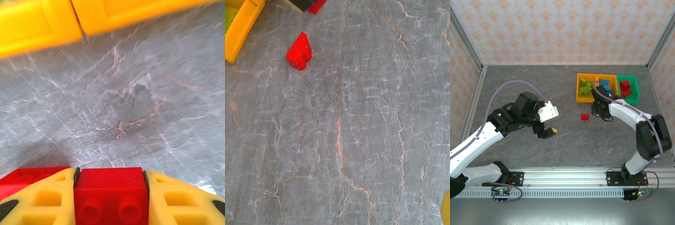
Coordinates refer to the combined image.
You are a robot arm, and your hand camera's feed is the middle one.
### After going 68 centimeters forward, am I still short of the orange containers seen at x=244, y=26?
no

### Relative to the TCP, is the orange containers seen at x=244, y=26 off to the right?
no

